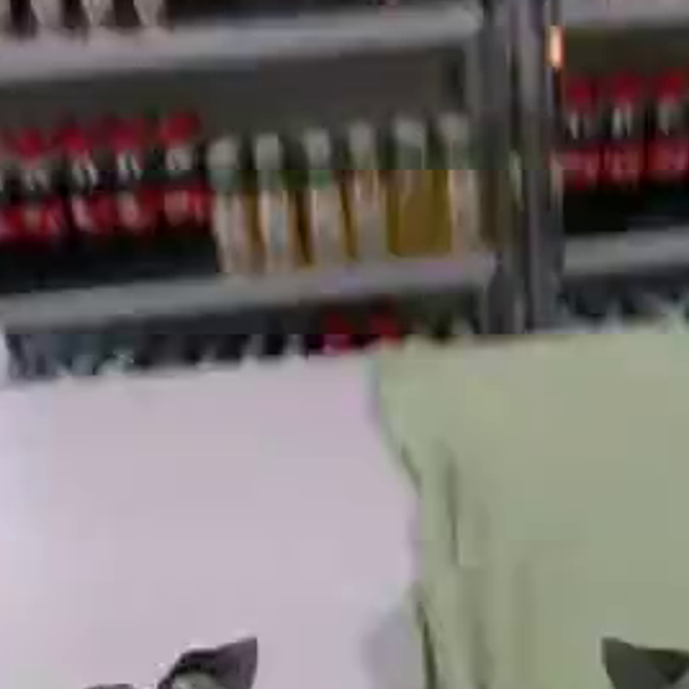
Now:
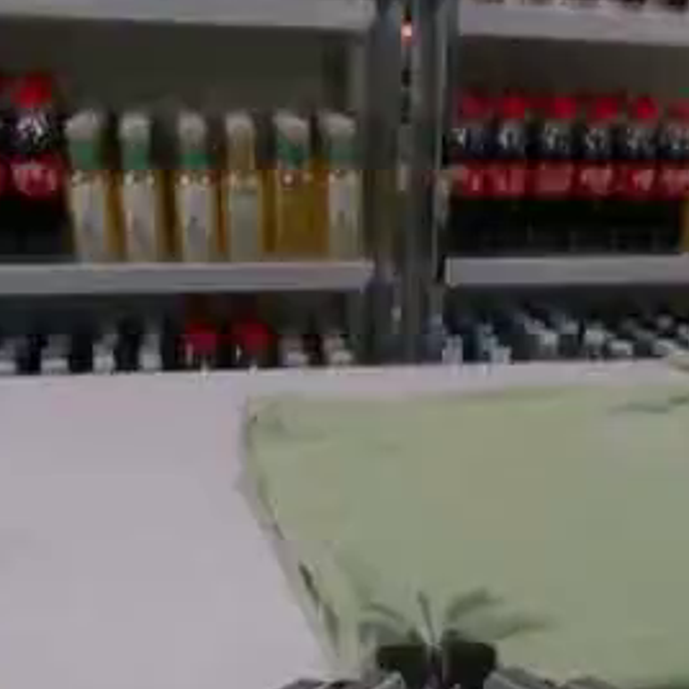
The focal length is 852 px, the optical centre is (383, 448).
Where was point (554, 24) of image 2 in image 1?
[661, 4]
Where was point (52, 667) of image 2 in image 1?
[204, 570]
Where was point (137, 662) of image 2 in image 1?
[267, 565]
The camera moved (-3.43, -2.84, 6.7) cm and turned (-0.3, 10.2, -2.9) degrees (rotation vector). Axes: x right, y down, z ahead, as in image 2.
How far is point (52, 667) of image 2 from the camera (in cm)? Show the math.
Same point in image 1: (204, 570)
Lens distortion: small
With the camera's turn undone = (204, 570) rotated by (0.3, -10.2, 2.9) degrees = (32, 559)
Disparity in y = 559 - 667 = -108 px
Pixels from centre = 559 - 448 = 111 px
Depth = (focal length * move down - pixels from centre * move ahead) / disparity = (852 * (-2.84) - 111 * 6.7) / (-108) = (-2419.68 - 743.7) / (-108) = -3163.38 / (-108) = 29.3 cm
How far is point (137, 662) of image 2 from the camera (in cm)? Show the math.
Same point in image 1: (267, 565)
Lens distortion: small
With the camera's turn undone = (267, 565) rotated by (0.3, -10.2, 2.9) degrees = (101, 555)
Disparity in y = 555 - 662 = -107 px
Pixels from centre = 555 - 448 = 107 px
Depth = (focal length * move down - pixels from centre * move ahead) / disparity = (852 * (-2.84) - 107 * 6.7) / (-107) = (-2419.68 - 716.9) / (-107) = -3136.58 / (-107) = 29.3 cm
